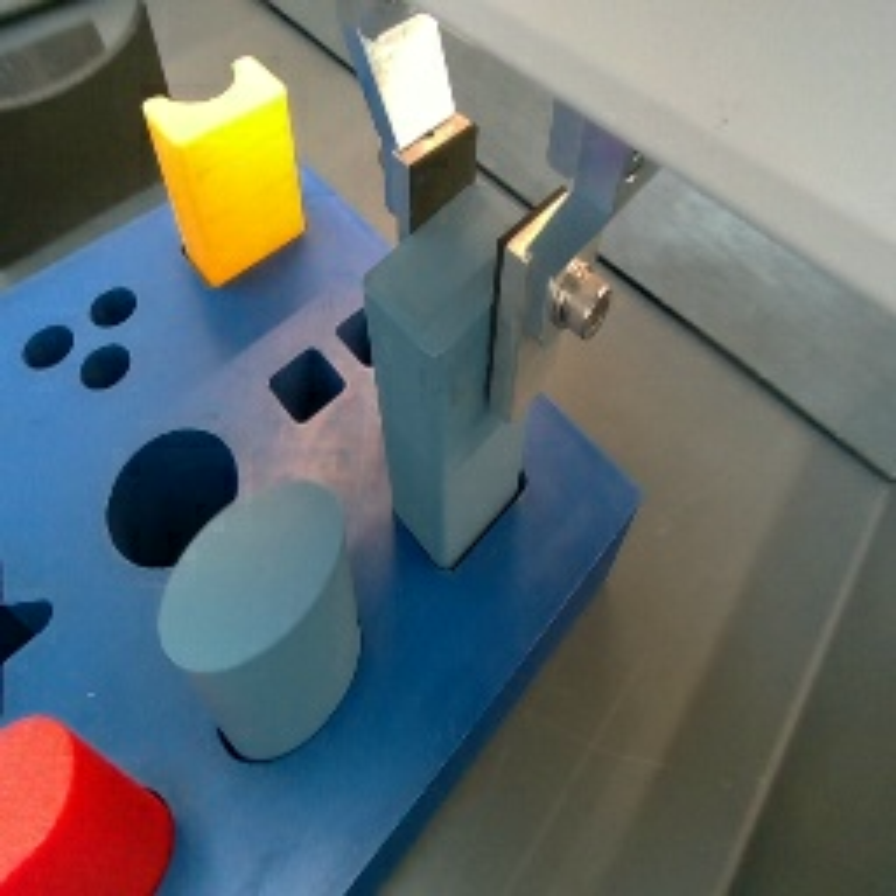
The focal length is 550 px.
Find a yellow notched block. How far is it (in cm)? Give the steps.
Location: (218, 166)
Edges: (170, 190), (297, 151)
Apparent span = √((297 - 170)² + (190 - 151)²) = 133 px
True span ≈ 5.1 cm
Distance = focal length × true span / apparent span = 550 × 5.1 / 133 = 21.1 cm
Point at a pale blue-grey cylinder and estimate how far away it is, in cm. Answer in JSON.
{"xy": [260, 621], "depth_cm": 11.1}
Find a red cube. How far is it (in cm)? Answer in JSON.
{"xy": [64, 827], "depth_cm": 9.6}
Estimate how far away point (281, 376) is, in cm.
21.3
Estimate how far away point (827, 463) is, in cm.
26.2
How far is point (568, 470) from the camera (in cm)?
19.5
